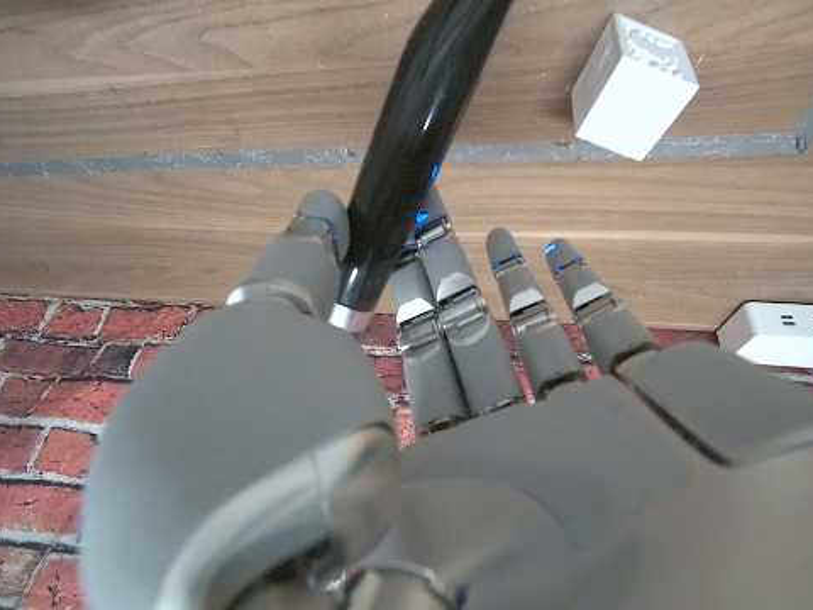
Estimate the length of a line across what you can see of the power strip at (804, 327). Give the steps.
Real size ≈ 7.7 cm
Edge pixels: (803, 367), (805, 303)
Size in the image = sqrt((805 - 803)^2 + (367 - 303)^2) = 64 px
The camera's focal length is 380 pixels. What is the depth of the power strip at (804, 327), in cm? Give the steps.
Distance from the camera = focal length * real size / size in the image = 380 * 7.7 / 64 = 45.7 cm
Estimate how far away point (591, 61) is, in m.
0.266
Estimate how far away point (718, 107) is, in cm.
29.0
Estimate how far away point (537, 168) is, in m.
0.352
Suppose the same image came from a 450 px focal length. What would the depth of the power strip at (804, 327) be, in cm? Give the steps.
Distance from the camera = focal length * real size / size in the image = 450 * 7.7 / 64 = 54.1 cm
